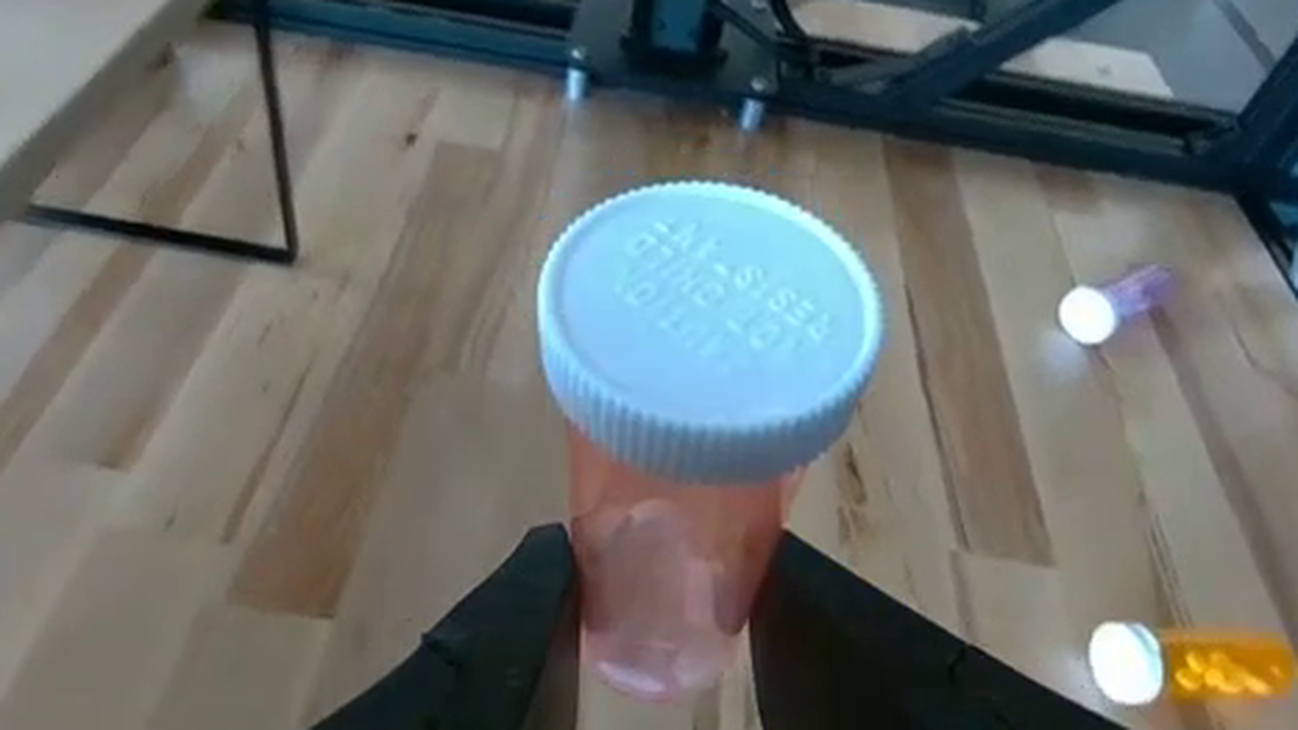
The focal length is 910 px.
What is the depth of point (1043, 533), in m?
0.366
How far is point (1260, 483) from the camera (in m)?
0.401
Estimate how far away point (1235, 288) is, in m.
0.497
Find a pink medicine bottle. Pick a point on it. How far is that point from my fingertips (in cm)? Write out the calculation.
Where the fingertips would meet: at (680, 575), depth ≈ 11.0 cm
Pink medicine bottle: at (706, 299), depth ≈ 7.1 cm
Ahead = object depth − fingertip depth = 7.1 − 11.0 = -3.9 cm
Right of the fingertips ≈ -0.2 cm
Down from the fingertips ≈ -2.8 cm
Total distance = √(ahead² + right² + down²) = √((-3.9)² + (-0.2)² + (-2.8)²) = 4.8 cm
